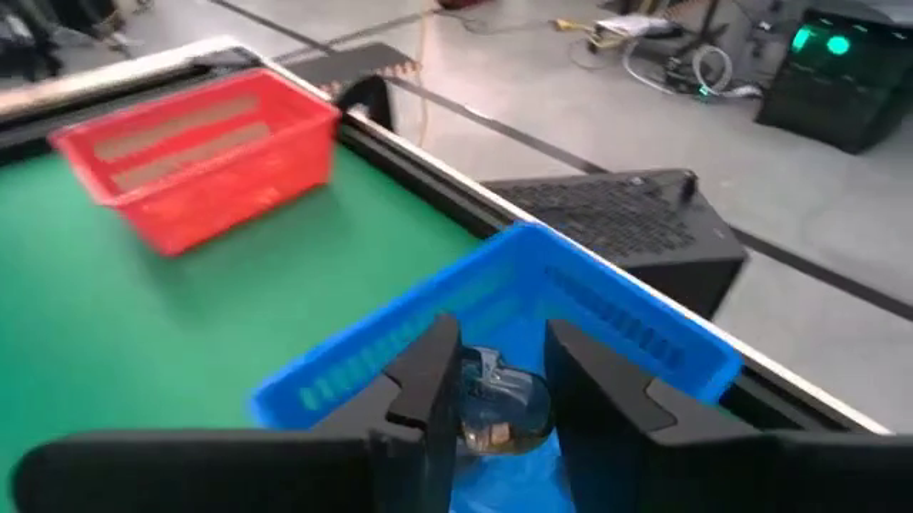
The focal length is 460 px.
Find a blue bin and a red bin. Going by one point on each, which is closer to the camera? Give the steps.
Blue bin: pixel (528, 280), depth ≈ 24.9 cm
Red bin: pixel (179, 194), depth ≈ 28.0 cm
Comparison: 24.9 < 28.0
Answer: blue bin
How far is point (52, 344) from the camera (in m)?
0.256
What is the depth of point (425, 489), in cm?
6.3
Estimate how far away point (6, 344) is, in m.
0.255
